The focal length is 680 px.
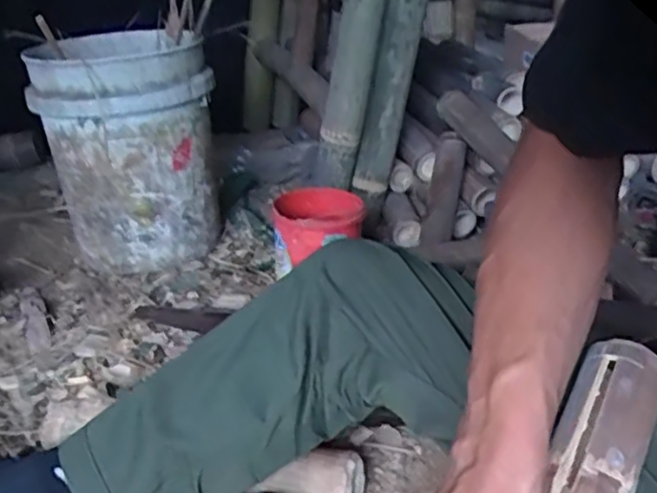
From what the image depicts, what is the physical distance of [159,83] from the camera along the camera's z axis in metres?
1.067

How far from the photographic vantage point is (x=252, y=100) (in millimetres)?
1836

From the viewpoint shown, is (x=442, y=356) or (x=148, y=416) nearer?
(x=442, y=356)

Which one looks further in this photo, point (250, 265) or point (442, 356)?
point (250, 265)

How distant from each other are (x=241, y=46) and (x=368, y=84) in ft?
2.074

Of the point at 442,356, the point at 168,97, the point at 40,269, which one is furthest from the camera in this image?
the point at 40,269

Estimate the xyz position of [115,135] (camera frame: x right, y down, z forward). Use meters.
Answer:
(-0.342, -0.178, 1.093)

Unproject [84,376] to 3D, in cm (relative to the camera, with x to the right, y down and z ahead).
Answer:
(-31.9, 16.9, 88.8)

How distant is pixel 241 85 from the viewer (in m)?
1.780

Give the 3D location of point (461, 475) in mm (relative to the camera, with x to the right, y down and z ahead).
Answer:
(70, 120, 356)

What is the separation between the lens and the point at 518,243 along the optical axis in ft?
1.339

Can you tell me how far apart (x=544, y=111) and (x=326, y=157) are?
825 millimetres

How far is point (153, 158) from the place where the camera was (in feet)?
3.691

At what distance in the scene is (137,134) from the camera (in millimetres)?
1103

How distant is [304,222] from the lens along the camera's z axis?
0.997m

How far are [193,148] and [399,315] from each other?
694 millimetres

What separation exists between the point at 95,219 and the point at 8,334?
0.752 ft

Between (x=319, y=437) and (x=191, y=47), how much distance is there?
29.30 inches

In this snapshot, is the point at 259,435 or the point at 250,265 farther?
the point at 250,265

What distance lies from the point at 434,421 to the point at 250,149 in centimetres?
123.6

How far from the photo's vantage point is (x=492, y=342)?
0.390 meters

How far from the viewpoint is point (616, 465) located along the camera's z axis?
424 mm

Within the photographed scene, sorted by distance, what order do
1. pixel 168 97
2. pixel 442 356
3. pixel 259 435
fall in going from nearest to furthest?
pixel 442 356, pixel 259 435, pixel 168 97
